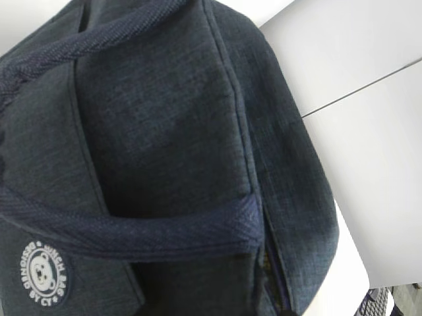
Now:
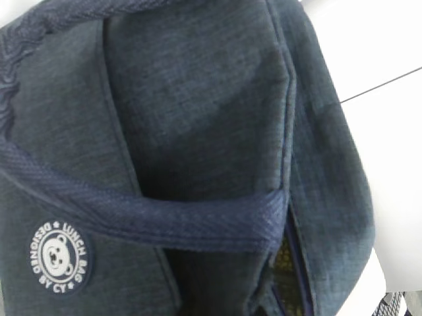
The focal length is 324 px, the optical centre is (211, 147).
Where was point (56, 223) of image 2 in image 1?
[38, 242]
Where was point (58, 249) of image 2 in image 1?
[42, 266]
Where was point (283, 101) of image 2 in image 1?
[234, 114]
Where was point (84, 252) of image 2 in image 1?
[63, 268]
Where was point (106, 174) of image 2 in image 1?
[79, 193]
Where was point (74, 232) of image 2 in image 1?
[54, 250]
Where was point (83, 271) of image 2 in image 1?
[63, 285]
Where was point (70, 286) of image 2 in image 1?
[55, 300]
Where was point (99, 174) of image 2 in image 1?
[73, 193]
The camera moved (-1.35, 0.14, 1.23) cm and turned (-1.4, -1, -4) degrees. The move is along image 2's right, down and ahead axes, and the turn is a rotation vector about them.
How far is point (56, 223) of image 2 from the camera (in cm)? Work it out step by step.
In image 1: (38, 242)
Lens distortion: small
Corrected for the turn = (38, 242) rotated by (1.4, 1, 4) degrees = (40, 221)
Shift in x = 40 − 56 = -16 px
Pixels from centre = 40 − 211 = -171 px
Depth = (focal length × move right − pixels from centre × move ahead) ÷ shift = (324 × (-1.35) − (-171) × 1.23) ÷ (-16) = (-437.4 − (-210.33)) ÷ (-16) = -227.07 ÷ (-16) = 14.2 cm
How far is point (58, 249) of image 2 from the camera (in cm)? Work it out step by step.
In image 1: (42, 266)
Lens distortion: small
Corrected for the turn = (42, 266) rotated by (1.4, 1, 4) degrees = (43, 244)
Shift in x = 43 − 58 = -15 px
Pixels from centre = 43 − 211 = -168 px
Depth = (focal length × move right − pixels from centre × move ahead) ÷ shift = (324 × (-1.35) − (-168) × 1.23) ÷ (-15) = (-437.4 − (-206.64)) ÷ (-15) = -230.76 ÷ (-15) = 15.4 cm
